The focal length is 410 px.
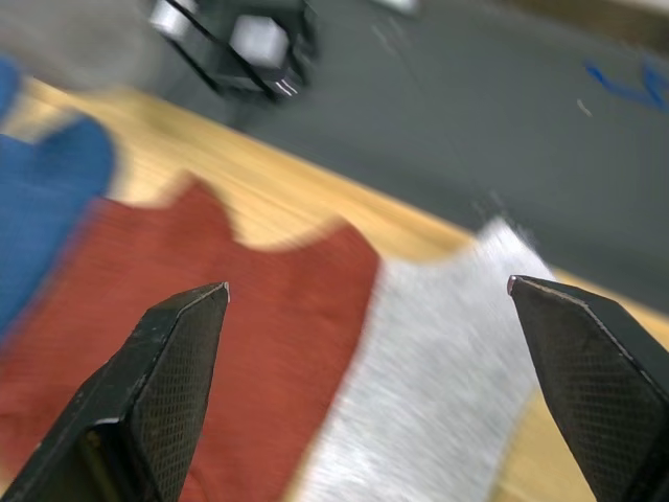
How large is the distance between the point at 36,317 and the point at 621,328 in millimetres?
274

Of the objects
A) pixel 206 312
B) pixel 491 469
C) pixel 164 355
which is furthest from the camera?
pixel 491 469

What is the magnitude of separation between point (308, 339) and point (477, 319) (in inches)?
3.22

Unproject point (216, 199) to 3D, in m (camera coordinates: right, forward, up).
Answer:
(-0.066, 0.228, 0.028)

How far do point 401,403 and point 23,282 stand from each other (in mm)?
225

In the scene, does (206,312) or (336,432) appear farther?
(336,432)

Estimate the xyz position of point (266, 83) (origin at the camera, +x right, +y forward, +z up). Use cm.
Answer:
(-15.5, 90.6, 36.9)

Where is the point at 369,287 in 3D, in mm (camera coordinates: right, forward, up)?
(17, 205, -19)

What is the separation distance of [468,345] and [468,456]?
4.8 centimetres

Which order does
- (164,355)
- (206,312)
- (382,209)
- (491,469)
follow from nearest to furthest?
(164,355)
(206,312)
(491,469)
(382,209)

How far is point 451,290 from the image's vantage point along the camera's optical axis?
198 mm

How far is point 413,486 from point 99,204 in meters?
0.228

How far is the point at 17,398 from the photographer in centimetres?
21.5

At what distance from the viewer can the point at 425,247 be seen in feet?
0.680

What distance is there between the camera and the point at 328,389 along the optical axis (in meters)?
0.196

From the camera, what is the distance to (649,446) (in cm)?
5.9

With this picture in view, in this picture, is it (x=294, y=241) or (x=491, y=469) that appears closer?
(x=491, y=469)

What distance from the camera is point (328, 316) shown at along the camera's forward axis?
0.204 m

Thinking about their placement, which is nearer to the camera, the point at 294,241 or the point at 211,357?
the point at 211,357

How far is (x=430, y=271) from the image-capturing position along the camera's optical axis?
0.202 metres

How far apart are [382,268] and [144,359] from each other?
151 mm

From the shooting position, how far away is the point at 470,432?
7.08 inches

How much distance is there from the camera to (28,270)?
0.237 meters
